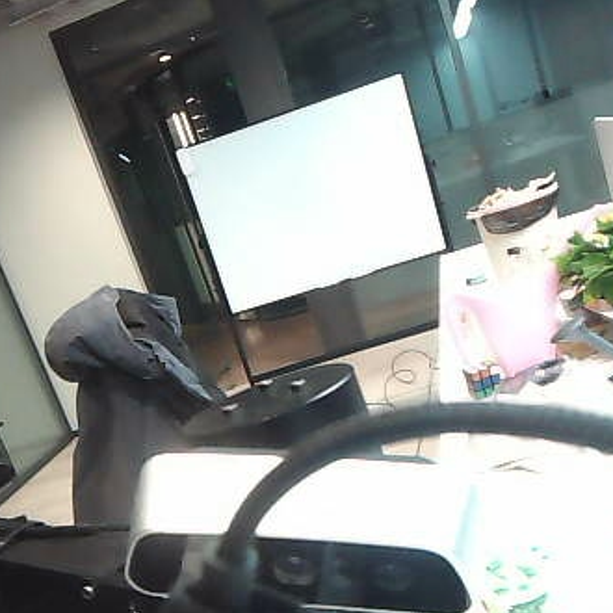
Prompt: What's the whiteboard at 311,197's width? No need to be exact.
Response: 1.2 m

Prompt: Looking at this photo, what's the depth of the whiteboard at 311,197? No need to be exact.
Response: 4.4 m

